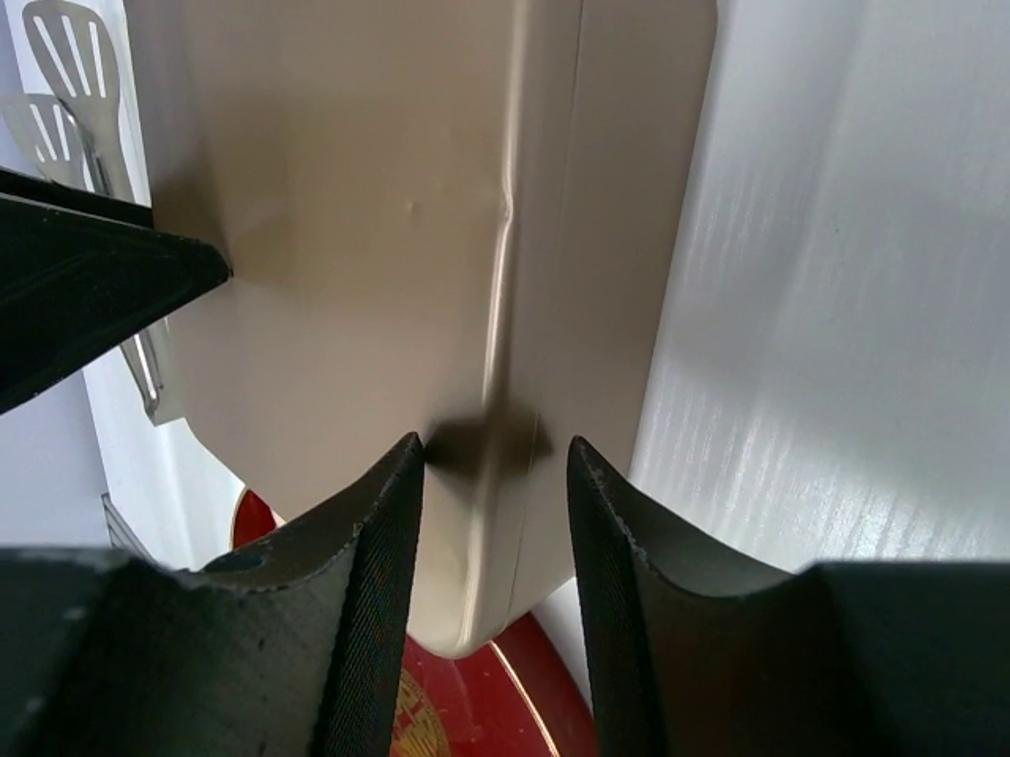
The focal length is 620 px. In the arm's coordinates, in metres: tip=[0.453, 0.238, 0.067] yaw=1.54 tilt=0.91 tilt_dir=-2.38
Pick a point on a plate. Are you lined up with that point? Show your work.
Plate: pixel (490, 702)
Spot straight below the gripper: (495, 452)
Gap right in the picture ≈ -0.057 m
Gap up in the picture ≈ -0.153 m
Picture right, in the arm's axes = (cos(yaw), sin(yaw)) = (cos(1.54), sin(1.54)) = (0.031, 1.000)
Picture up, in the arm's axes = (-sin(yaw), cos(yaw)) = (-1.000, 0.031)
Move = gap right · picture right + gap up · picture up = -0.057 · (0.031, 1.000) + (-0.153) · (-1.000, 0.031) = (0.151, -0.062) m
New position = tip + move = (0.453, 0.238) + (0.151, -0.062) = (0.604, 0.176) m
Distance to move = √(0.151² + (-0.062)²) = 0.163 m
Lined up (within 0.02 m)? 0.163 ≥ 0.02, so no
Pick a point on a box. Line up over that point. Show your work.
Box: pixel (347, 205)
Spot straight below the gripper: (495, 452)
Gap right in the picture ≈ -0.034 m
Gap up in the picture ≈ 0.057 m
Picture right, in the arm's axes = (cos(yaw), sin(yaw)) = (cos(1.54), sin(1.54)) = (0.031, 1.000)
Picture up, in the arm's axes = (-sin(yaw), cos(yaw)) = (-1.000, 0.031)
Move = gap right · picture right + gap up · picture up = -0.034 · (0.031, 1.000) + 0.057 · (-1.000, 0.031) = (-0.058, -0.032) m
New position = tip + move = (0.453, 0.238) + (-0.058, -0.032) = (0.395, 0.206) m
Distance to move = √((-0.058)² + (-0.032)²) = 0.066 m
Lined up already (within 0.02 m)? 0.066 ≥ 0.02, so no
